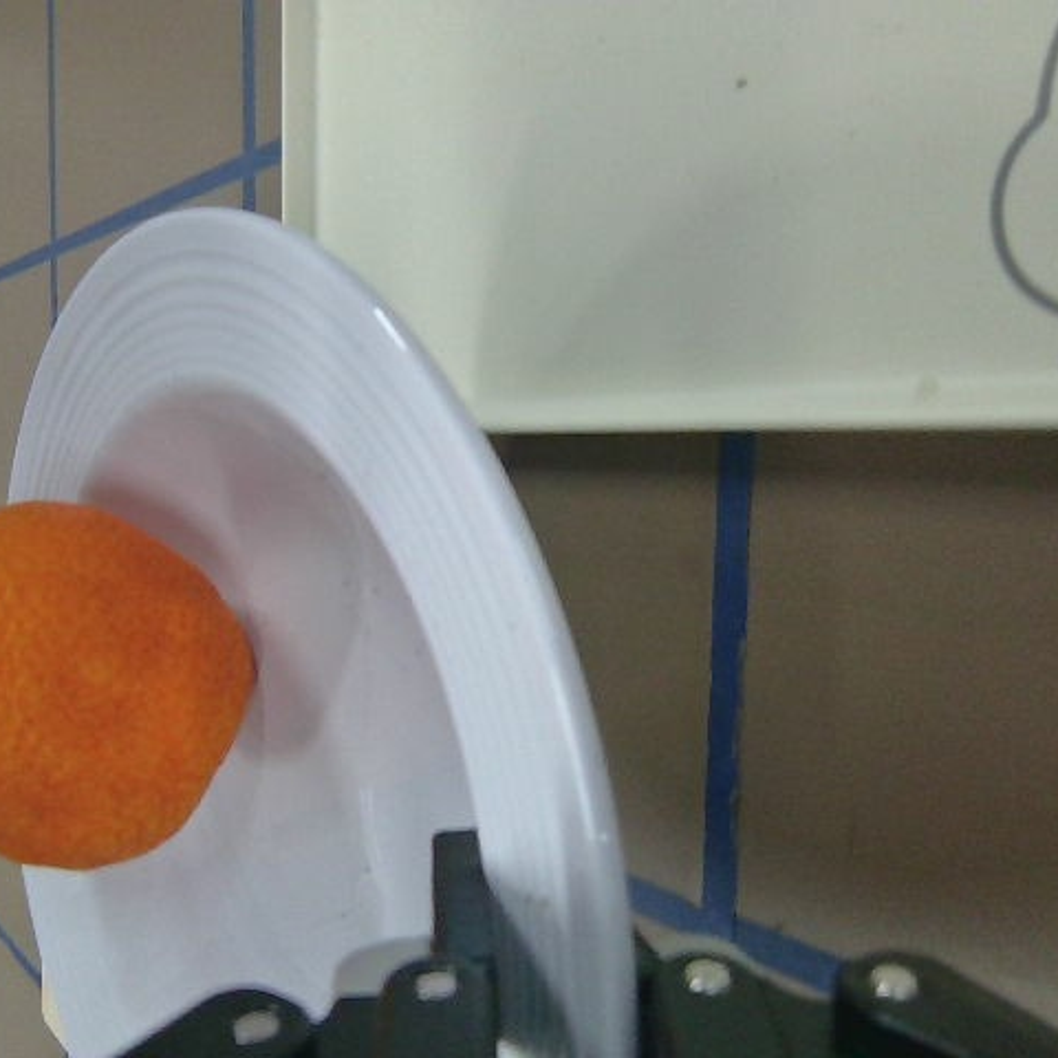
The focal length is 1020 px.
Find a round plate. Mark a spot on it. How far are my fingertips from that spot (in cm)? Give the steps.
Where the fingertips would meet: pixel (512, 905), depth ≈ 16.0 cm
Round plate: pixel (232, 395), depth ≈ 17.0 cm
Ahead = object depth − fingertip depth = 17.0 − 16.0 = 1.0 cm
Right of the fingertips ≈ -4.6 cm
Down from the fingertips ≈ -8.1 cm
Distance = √(ahead² + right² + down²) = √(1.0² + (-4.6)² + (-8.1)²) = 9.4 cm
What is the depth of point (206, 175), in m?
0.452
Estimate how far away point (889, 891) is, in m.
0.222
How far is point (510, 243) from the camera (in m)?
0.300
